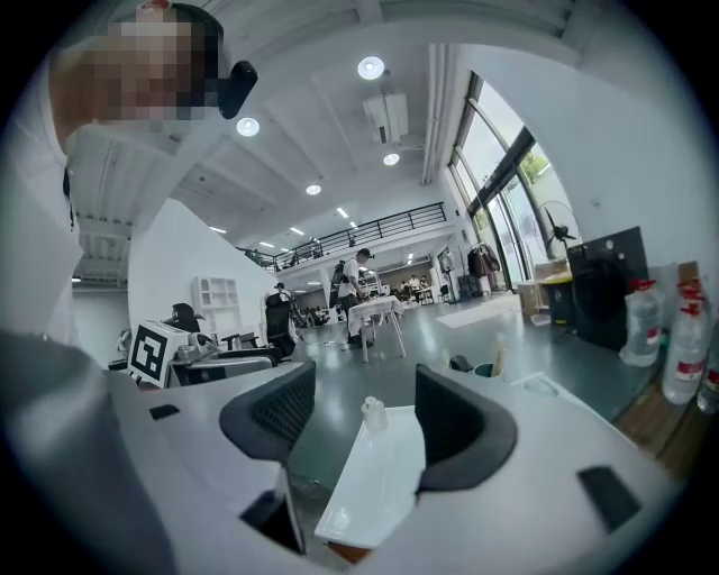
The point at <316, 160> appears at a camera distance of 494 cm.
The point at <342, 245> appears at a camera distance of 672 cm.
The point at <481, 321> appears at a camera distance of 236 cm.
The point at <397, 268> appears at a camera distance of 754 cm.
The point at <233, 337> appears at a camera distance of 154 cm.
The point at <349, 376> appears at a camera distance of 177 cm.
